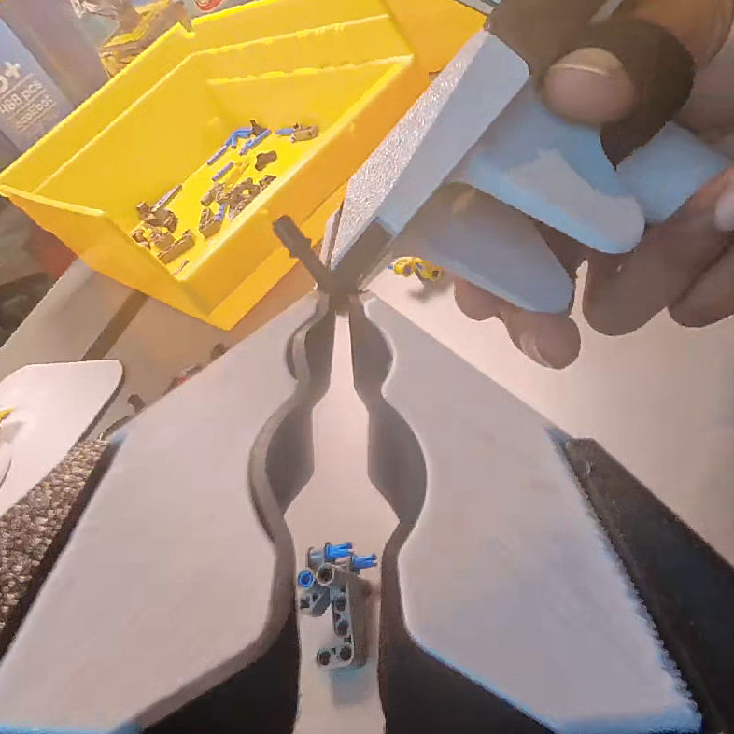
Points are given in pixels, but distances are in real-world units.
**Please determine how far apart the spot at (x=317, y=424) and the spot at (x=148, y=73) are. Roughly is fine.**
43 cm

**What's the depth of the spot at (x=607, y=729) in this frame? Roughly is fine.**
6 cm

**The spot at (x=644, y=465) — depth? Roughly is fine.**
24 cm

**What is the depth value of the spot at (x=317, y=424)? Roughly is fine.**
35 cm

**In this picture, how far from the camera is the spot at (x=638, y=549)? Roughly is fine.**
8 cm

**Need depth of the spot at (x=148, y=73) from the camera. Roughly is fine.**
64 cm

